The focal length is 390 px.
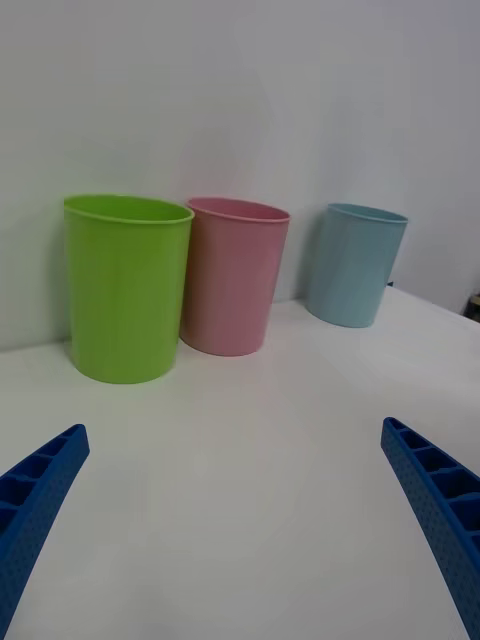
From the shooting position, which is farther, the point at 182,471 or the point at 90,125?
the point at 90,125

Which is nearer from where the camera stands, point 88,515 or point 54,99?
point 88,515

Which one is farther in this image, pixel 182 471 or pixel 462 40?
pixel 462 40

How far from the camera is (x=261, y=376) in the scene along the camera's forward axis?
0.595m

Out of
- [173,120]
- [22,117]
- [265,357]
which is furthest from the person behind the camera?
[265,357]

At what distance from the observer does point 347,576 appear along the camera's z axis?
0.317 m

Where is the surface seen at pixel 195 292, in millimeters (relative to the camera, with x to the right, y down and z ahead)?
(-66, -46, 607)

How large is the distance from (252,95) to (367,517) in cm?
61.2

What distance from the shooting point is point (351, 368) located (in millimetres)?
648

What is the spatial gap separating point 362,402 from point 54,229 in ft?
1.612

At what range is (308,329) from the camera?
77.6cm

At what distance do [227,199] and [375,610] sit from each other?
0.581 metres

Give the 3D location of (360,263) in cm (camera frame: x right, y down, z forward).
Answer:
(23.5, -11.3, 75.5)

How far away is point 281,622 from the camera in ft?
0.919

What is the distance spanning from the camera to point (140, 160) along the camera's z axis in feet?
1.855

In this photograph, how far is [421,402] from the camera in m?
0.573

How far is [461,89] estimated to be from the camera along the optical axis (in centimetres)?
91.5

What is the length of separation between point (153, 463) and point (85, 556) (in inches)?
4.39

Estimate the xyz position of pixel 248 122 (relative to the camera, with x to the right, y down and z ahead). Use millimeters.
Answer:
(16, -327, 641)

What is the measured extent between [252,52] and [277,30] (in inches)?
2.21

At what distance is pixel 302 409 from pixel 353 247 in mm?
367

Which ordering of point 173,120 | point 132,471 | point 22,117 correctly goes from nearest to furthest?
point 132,471, point 22,117, point 173,120

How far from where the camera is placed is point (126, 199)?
1.853 feet
